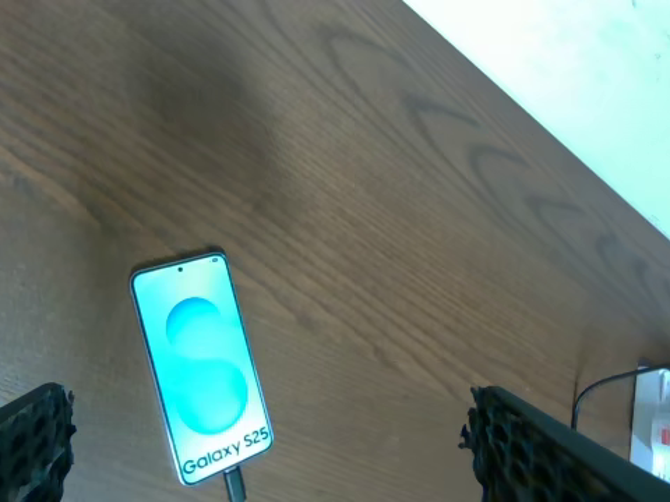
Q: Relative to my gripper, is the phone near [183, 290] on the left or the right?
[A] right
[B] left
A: [B]
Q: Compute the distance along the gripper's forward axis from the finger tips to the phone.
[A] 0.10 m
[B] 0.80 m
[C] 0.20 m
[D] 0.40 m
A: [C]
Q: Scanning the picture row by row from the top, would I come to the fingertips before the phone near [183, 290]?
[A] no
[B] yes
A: [A]
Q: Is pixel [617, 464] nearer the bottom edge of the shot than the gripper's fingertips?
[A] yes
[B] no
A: [A]
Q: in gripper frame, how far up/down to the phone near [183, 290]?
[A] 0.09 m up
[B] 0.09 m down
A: [B]
